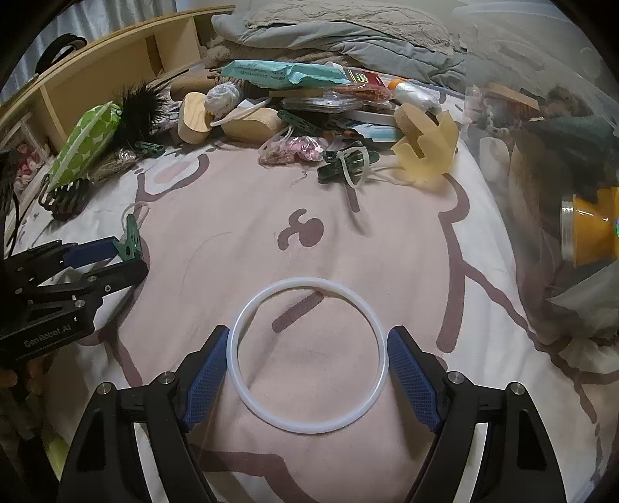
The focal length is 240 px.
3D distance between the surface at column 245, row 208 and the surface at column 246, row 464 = 16.7 centimeters
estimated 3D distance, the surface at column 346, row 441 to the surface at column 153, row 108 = 43.0 centimeters
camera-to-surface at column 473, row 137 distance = 22.5 centimeters
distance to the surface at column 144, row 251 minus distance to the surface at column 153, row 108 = -8.1 centimeters
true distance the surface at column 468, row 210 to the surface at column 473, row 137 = 15.3 centimeters
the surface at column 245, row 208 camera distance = 17.4 centimeters
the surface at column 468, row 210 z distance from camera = 16.9 centimeters
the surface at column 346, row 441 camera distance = 8.8 centimeters
